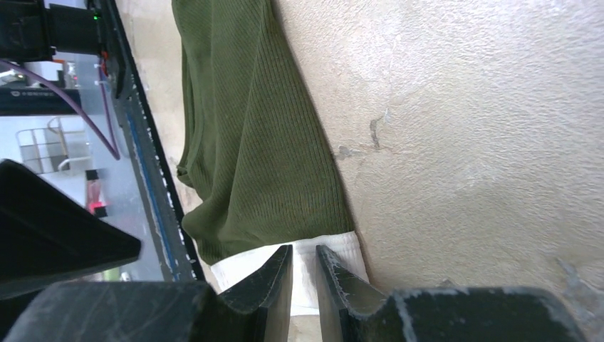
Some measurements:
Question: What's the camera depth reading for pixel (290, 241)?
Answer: 16.3 cm

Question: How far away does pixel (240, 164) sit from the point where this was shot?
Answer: 16.9 cm

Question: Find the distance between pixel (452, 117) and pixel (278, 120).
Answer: 8.3 cm

